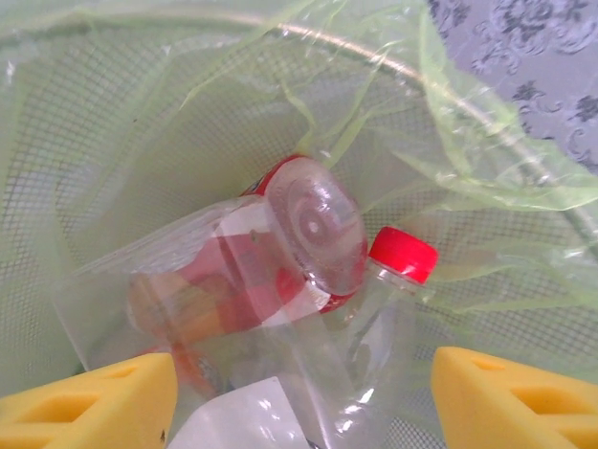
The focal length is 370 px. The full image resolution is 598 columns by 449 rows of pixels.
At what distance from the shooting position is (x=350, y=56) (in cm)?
13.4

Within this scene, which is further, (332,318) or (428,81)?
(332,318)

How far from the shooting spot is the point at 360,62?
0.136 meters

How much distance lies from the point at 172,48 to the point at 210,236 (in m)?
0.068

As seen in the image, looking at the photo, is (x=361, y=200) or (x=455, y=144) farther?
(x=361, y=200)

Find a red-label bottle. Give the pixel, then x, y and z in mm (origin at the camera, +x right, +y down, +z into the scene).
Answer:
[308, 226], at (4, 1, 172)

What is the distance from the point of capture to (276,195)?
0.169 meters

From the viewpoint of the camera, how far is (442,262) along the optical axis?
0.183 m

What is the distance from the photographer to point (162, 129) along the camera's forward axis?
153mm

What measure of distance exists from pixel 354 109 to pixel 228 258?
0.257ft

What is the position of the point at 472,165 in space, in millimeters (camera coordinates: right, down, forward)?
(67, -23, 144)

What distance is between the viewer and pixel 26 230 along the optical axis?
0.506ft

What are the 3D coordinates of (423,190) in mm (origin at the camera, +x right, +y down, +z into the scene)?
(55, -15, 165)

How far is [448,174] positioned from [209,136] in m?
0.102

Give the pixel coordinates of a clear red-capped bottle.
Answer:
(404,255)

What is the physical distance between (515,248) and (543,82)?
109 millimetres

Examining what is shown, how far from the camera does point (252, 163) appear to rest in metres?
0.184

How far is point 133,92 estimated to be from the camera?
0.434 feet

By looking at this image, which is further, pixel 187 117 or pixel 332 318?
pixel 332 318
